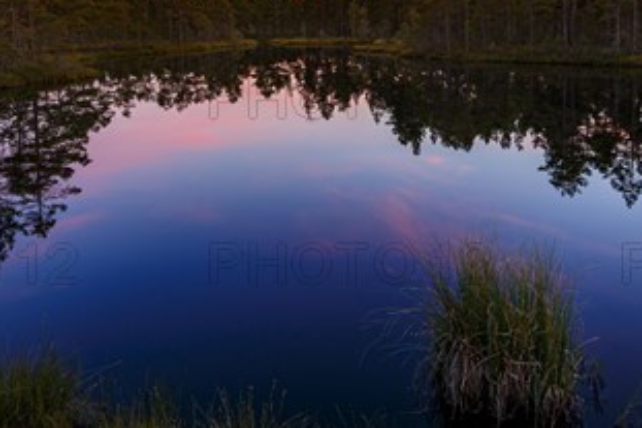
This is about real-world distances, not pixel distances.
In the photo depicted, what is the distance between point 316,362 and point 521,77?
52082 mm

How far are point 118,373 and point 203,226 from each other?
806 cm

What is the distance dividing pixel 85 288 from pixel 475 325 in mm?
8415

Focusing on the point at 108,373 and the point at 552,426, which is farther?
the point at 108,373

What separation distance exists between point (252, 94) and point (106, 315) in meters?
41.5

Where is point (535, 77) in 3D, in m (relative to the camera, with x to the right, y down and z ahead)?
(19.08, -12.08, 55.75)

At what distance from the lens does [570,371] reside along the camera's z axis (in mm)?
7509

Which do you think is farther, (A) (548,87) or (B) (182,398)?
(A) (548,87)

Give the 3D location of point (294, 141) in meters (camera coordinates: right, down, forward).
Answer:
(-1.14, -3.34, 30.30)

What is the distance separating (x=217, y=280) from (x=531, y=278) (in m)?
7.26

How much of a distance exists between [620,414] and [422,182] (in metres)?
14.2

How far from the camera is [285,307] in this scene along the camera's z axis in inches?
469

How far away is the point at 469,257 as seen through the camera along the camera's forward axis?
8508mm

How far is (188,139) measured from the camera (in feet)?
104

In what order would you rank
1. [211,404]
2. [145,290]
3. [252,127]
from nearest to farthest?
[211,404]
[145,290]
[252,127]

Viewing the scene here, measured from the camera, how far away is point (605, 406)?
7.86m

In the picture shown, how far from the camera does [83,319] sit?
11.9m

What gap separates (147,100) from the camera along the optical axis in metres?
49.1

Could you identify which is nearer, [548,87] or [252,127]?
[252,127]

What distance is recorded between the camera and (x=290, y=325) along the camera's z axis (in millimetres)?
11024

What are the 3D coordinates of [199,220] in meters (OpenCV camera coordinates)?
(-3.17, 0.12, 18.31)

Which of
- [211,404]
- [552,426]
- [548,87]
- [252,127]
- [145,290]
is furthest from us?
[548,87]

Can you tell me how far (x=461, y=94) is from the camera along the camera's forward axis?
151 feet
